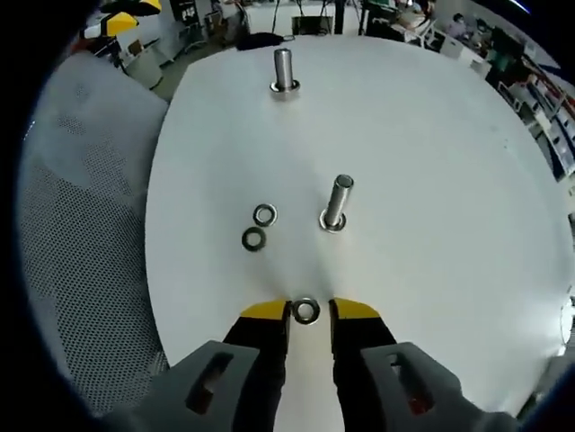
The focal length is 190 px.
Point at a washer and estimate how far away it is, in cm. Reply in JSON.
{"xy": [262, 207], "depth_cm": 15.2}
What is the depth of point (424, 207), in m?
0.151
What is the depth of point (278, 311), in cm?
8.8
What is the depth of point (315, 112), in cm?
19.6
